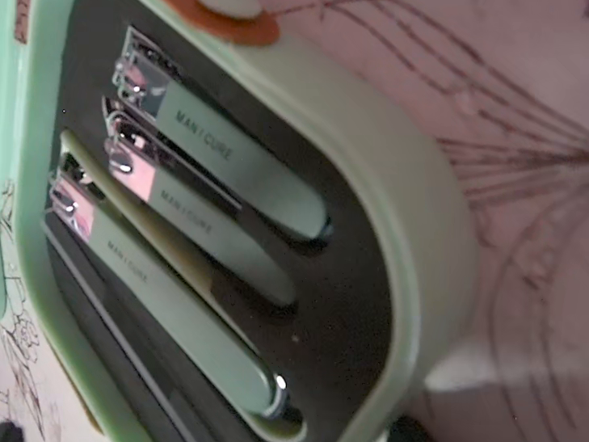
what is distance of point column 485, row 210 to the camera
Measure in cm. ~8.4 cm.
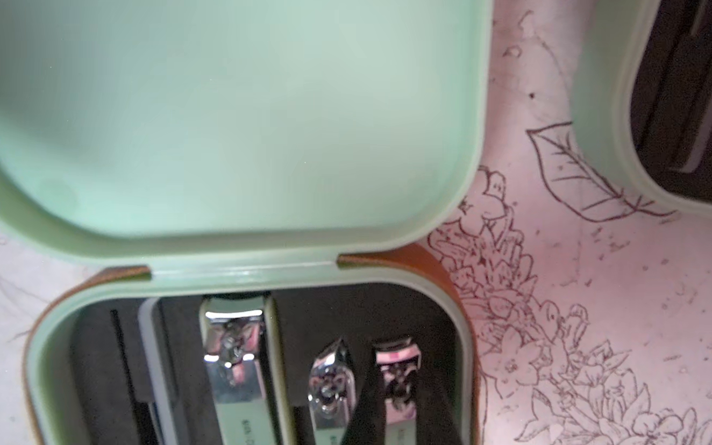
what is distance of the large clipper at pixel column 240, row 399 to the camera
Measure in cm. ~10.5 cm.
